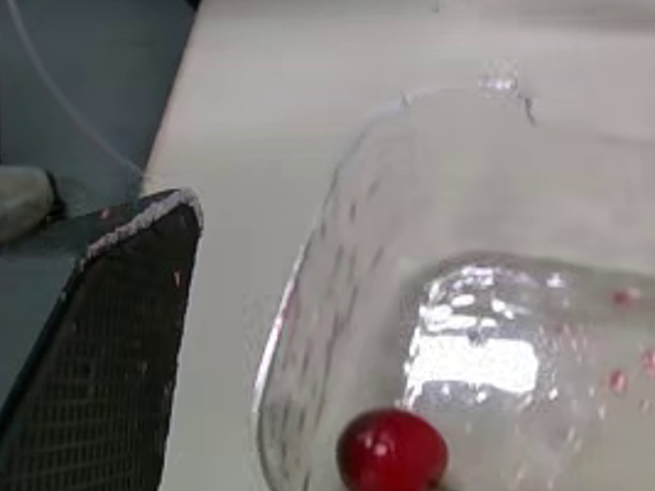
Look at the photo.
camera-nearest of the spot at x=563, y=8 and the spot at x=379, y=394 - the spot at x=379, y=394
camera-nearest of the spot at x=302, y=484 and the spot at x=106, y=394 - the spot at x=106, y=394
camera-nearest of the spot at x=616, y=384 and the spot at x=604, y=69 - the spot at x=616, y=384
